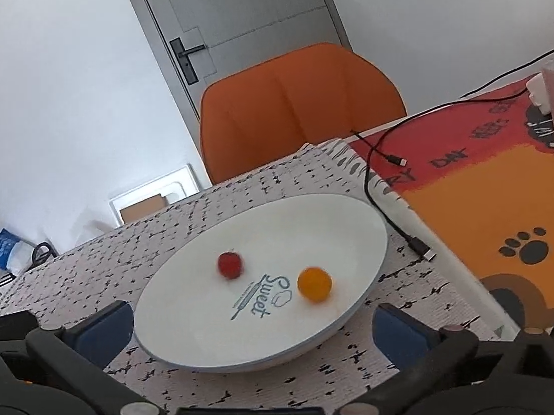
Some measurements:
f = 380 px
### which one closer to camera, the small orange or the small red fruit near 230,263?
Measured from the camera, the closer of the small orange and the small red fruit near 230,263 is the small orange.

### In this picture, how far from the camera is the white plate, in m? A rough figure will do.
The range from the camera to the white plate is 0.30 m.

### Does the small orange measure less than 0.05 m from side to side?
Yep

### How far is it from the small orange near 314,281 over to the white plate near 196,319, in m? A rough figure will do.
distance from the small orange near 314,281 to the white plate near 196,319 is roughly 0.11 m

